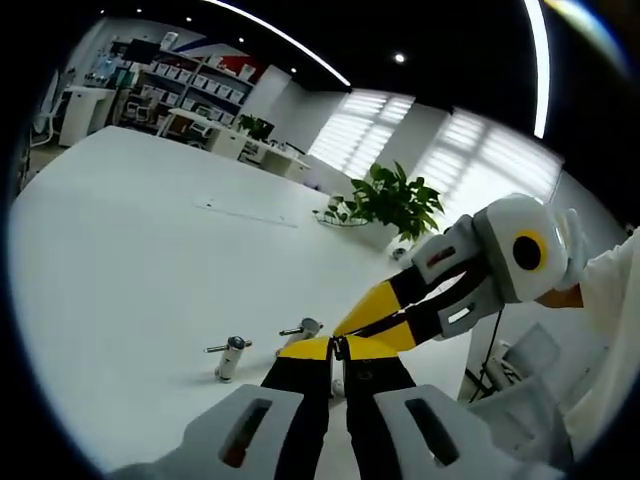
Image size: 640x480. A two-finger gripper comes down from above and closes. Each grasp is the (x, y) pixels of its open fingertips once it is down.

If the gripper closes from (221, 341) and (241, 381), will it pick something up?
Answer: Yes

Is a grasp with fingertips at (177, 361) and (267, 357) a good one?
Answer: Yes

